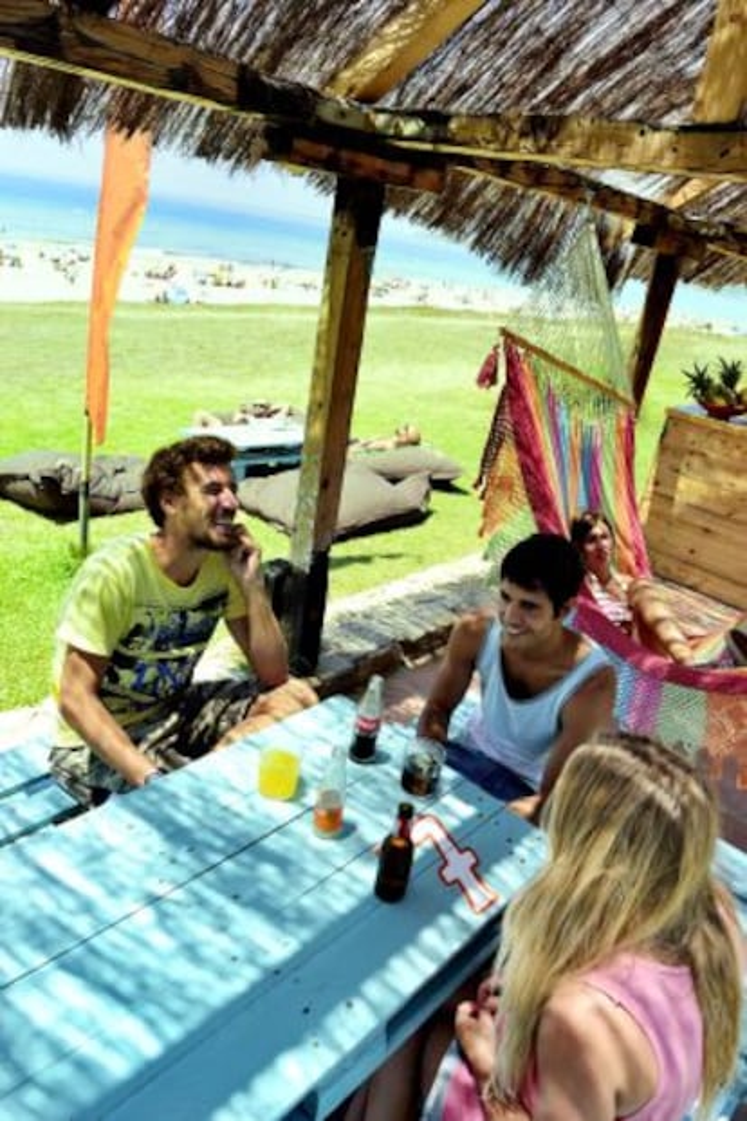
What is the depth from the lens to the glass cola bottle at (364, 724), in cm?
184.7
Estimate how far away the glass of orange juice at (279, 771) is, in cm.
166.2
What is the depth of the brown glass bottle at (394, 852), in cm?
147.4
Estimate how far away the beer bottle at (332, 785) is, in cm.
159.1
